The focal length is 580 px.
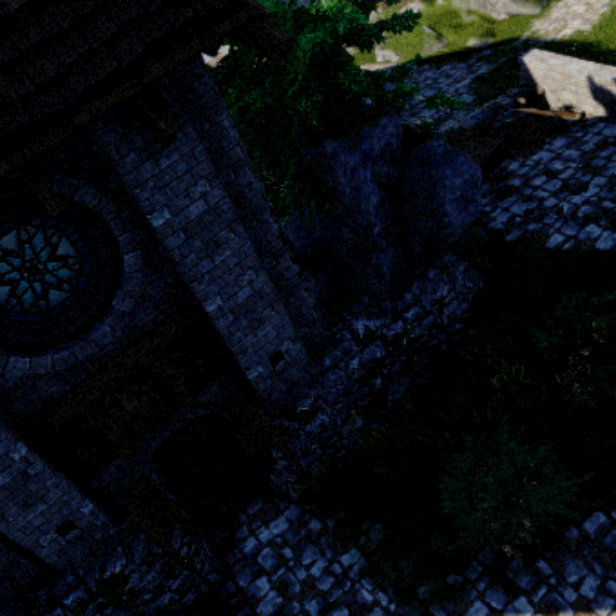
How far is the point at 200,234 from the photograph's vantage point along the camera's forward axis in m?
7.18

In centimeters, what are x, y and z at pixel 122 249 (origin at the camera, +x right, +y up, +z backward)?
(-230, 72, -694)

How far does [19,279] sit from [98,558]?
4.43m

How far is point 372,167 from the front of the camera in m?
9.21

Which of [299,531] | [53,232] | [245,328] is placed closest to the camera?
[53,232]

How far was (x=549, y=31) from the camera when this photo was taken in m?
20.3

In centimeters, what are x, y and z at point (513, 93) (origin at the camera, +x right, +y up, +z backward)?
(501, 531, -1470)

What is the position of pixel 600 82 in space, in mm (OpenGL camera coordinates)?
(6169, 4812, -12806)

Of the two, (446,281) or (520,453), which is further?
(446,281)

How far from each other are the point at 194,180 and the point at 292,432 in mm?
4574

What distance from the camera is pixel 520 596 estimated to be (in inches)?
338

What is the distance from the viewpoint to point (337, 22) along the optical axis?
904 centimetres

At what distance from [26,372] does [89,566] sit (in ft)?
11.2

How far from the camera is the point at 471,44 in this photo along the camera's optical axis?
2152 cm

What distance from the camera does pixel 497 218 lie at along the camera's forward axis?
38.2 feet

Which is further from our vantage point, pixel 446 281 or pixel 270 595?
pixel 446 281

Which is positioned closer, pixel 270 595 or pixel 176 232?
pixel 176 232

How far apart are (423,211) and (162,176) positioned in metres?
4.83

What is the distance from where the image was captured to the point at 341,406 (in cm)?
990

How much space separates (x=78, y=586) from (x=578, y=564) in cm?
727

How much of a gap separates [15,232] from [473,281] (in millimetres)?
7611

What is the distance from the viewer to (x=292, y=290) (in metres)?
8.75

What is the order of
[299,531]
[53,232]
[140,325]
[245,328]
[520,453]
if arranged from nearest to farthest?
1. [53,232]
2. [140,325]
3. [245,328]
4. [520,453]
5. [299,531]
